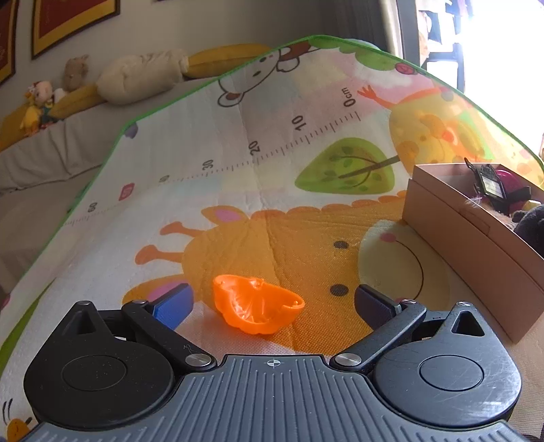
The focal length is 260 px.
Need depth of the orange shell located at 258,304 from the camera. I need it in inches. 6
